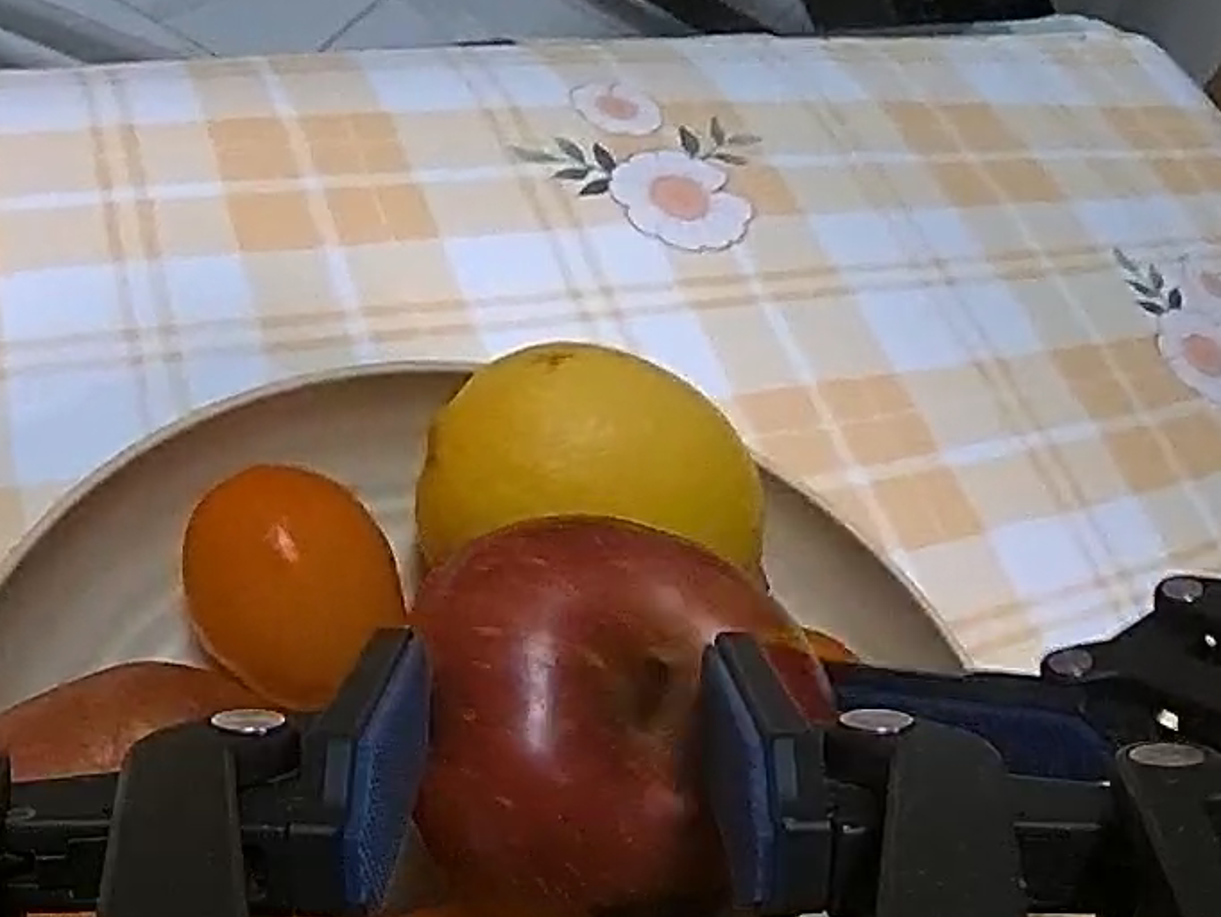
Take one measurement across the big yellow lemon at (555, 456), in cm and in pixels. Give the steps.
Physical size ≈ 5.7 cm
Endpoints: (426, 452), (752, 463)
Apparent size = √((752 - 426)² + (463 - 452)²) = 326 px
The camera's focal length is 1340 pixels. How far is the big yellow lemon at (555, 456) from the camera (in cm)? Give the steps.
Depth = focal length · physical size / apparent size = 1340 · 5.7 / 326 = 23.4 cm
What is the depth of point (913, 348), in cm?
34.3
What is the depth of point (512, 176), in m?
0.342
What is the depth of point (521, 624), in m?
0.157
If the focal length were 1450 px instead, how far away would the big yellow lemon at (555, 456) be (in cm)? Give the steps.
Depth = focal length · physical size / apparent size = 1450 · 5.7 / 326 = 25.4 cm
